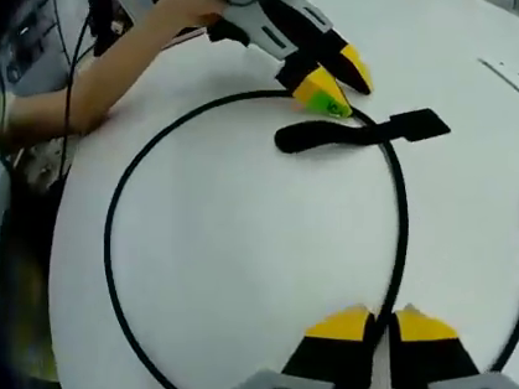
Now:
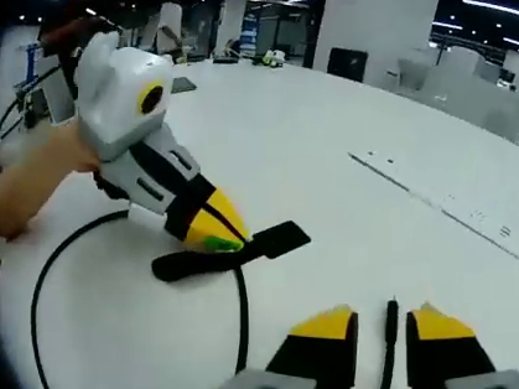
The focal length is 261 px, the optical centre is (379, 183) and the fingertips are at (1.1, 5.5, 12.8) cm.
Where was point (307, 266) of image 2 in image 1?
[451, 155]
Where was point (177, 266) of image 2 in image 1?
[306, 137]
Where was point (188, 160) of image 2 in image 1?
[322, 17]
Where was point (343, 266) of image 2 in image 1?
[485, 162]
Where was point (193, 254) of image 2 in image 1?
[324, 123]
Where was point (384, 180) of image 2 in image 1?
[516, 92]
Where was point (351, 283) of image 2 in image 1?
[492, 179]
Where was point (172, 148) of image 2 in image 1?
[306, 5]
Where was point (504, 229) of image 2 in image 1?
out of view
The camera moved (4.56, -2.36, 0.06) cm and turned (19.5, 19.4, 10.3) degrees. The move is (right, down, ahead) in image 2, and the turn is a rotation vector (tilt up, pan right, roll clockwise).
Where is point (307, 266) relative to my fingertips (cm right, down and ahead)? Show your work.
Same point in image 1: (451, 155)
Lens distortion: too large to triangulate
Depth by eye ≈ 19.8 cm
Right of the camera ≈ -5.8 cm
Down from the camera ≈ 6.7 cm
From the fingertips = (right, down, depth) - fingertips = (-5.8, 6.7, 19.8) - (1.1, 5.5, 12.8) = (-6.9, 1.2, 7.0) cm
Would the fingertips close on that exact spot? no
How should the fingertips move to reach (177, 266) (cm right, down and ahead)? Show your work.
Same point in image 1: (306, 137)
Lens distortion: too large to triangulate
Depth by eye ≈ 14.5 cm
Right of the camera ≈ -15.1 cm
Down from the camera ≈ 6.2 cm
From the fingertips = (right, down, depth) - fingertips = (-15.1, 6.2, 14.5) - (1.1, 5.5, 12.8) = (-16.2, 0.7, 1.7) cm
Would the fingertips close on that exact spot? no
